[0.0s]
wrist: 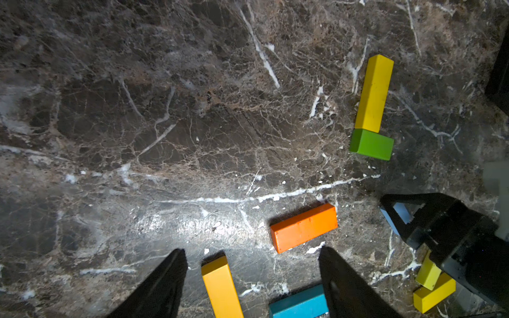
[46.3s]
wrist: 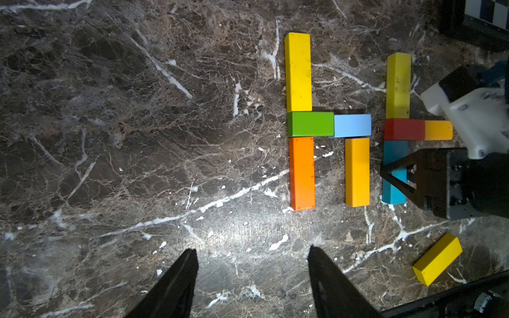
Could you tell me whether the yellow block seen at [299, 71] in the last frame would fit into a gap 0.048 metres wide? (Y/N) Y
